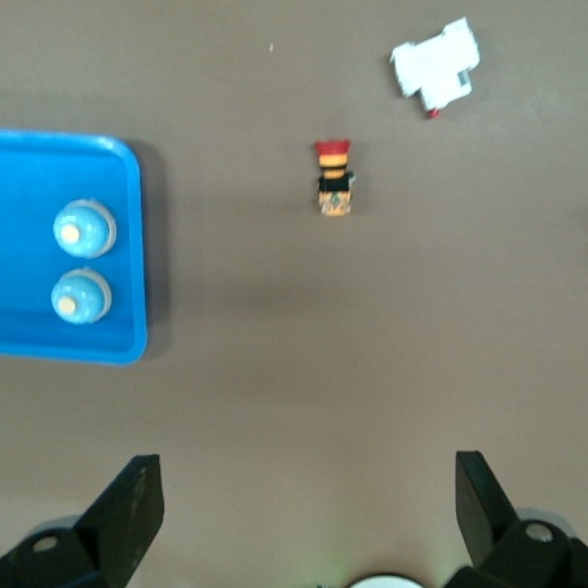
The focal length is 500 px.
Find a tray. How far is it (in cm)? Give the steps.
Position in the image: (0, 184)
Edge pixels: (36, 132), (36, 356)
Size in pixels = 356 - 132 = 224 px
Physical size: about 26.4 cm
Distance from the camera = focal length * physical size / size in pixels = 500 * 26.4 / 224 = 58.9 cm
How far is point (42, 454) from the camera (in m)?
0.678
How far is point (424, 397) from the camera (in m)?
0.613
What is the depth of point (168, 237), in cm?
58.2
